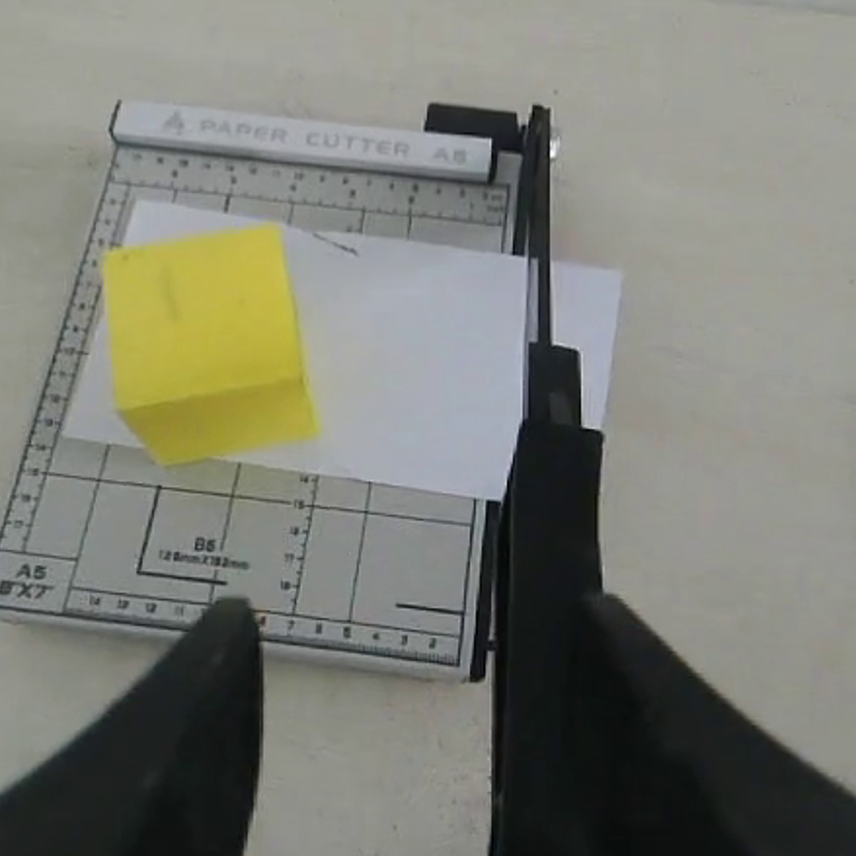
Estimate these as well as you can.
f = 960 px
L/R offset to the yellow cube from the tips? (Unit: millimetres) Answer: 68 to the left
How far must the fingertips go to be at the paper @ (412, 326)? (Unit: millimetres) Answer: 267
Teleop check — nudging the hand 300 millimeters forward, would it still be short of the yellow cube? Answer yes or no. Answer: no
